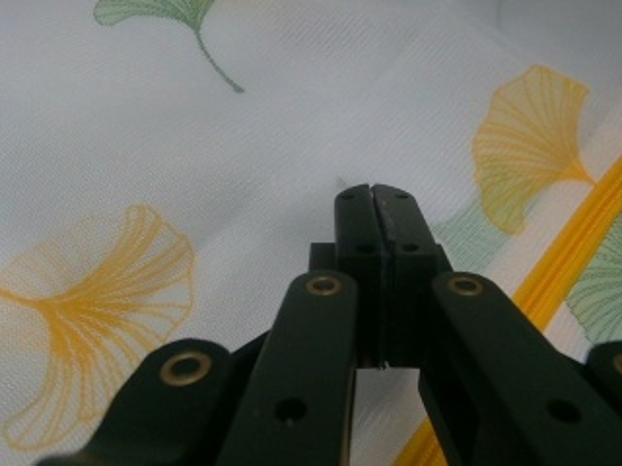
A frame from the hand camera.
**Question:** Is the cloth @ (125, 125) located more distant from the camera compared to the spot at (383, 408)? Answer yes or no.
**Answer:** yes

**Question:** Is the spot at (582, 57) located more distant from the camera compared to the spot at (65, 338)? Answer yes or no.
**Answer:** yes

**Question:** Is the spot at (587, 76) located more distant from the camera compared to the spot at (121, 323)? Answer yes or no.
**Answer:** yes

